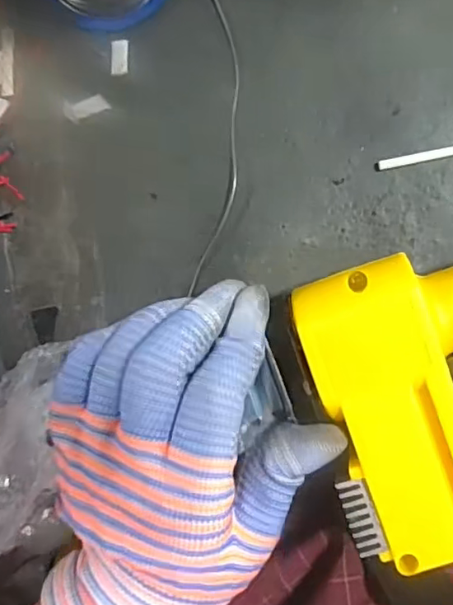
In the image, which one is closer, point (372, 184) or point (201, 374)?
point (201, 374)

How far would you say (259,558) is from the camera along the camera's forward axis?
21.4cm

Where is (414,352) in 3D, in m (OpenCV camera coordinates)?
(0.071, 0.018, 0.195)

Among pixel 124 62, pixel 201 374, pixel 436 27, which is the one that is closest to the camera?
pixel 201 374

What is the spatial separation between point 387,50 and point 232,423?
0.182 meters

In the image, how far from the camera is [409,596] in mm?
261

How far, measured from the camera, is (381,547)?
20.7 cm

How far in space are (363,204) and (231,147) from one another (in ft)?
0.223

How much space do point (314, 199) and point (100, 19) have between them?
0.438 feet

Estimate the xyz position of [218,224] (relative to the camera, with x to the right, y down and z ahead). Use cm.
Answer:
(-0.2, -3.7, 25.6)

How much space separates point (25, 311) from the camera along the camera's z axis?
0.278 m

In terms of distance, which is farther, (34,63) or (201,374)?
(34,63)

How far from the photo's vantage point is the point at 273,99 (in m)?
0.251

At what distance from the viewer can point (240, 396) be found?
0.656ft

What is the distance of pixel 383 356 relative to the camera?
199 mm

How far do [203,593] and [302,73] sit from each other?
0.733 feet

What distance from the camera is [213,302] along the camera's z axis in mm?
215

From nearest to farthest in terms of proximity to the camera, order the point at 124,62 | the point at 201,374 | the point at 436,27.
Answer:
the point at 201,374, the point at 436,27, the point at 124,62

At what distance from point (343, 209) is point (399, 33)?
3.46 inches

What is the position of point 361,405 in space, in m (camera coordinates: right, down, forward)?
(0.052, 0.039, 0.202)

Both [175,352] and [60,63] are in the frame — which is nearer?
[175,352]

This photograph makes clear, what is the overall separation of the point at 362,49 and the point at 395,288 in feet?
0.402

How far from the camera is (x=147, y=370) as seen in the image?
203 millimetres
